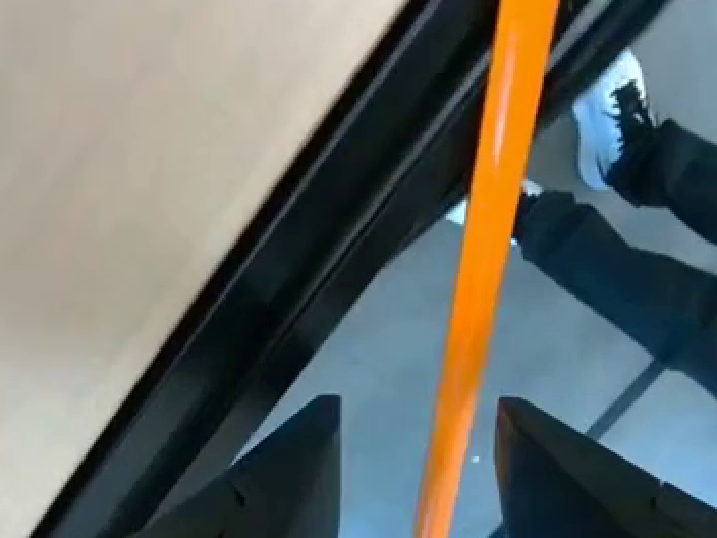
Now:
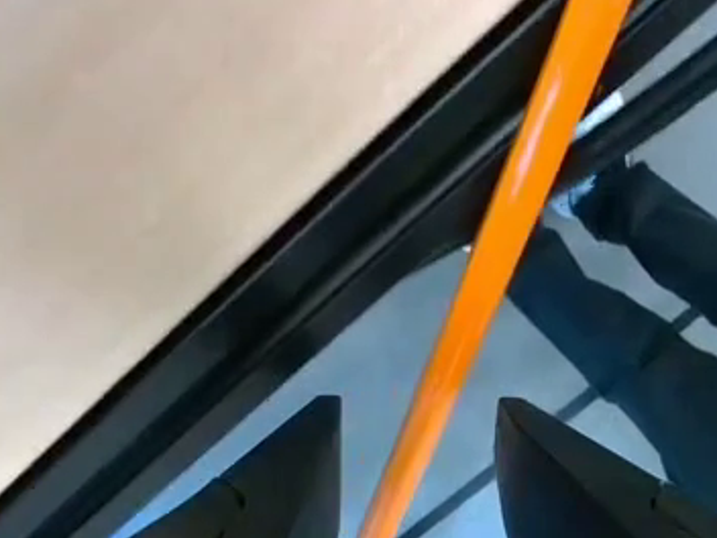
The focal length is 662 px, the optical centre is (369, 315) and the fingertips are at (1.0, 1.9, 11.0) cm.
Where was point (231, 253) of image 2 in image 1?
[199, 266]
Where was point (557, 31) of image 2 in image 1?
out of view
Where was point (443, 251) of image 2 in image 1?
[428, 220]
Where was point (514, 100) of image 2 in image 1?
[476, 32]
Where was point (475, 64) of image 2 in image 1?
[424, 3]
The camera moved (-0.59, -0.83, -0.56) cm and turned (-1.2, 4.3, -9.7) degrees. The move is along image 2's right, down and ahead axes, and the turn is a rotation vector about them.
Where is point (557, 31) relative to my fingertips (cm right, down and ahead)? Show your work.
Same point in image 1: out of view, so can't triangulate
Depth by eye ≈ 9.1 cm
Right of the camera = (x - centre x) · depth / focal length = (557 - 369) · 9.1 / 662 = 2.6 cm
Down from the camera = (y - centre y) · depth / focal length = (31 - 315) · 9.1 / 662 = -3.9 cm
From the fingertips = (right, down, depth) - fingertips = (2.6, -3.9, 9.1) - (1.0, 1.9, 11.0) = (1.6, -5.8, -1.9) cm
Would closing now pinch that exact spot? no
